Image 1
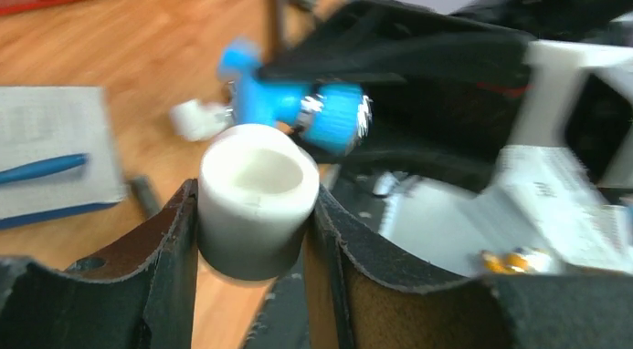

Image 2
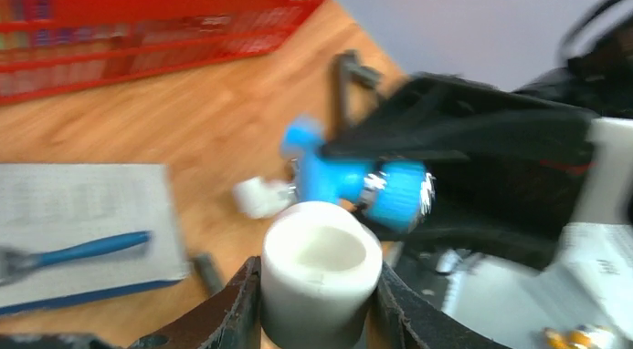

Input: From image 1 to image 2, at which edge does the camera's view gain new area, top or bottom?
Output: top
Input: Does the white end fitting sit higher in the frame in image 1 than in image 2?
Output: yes
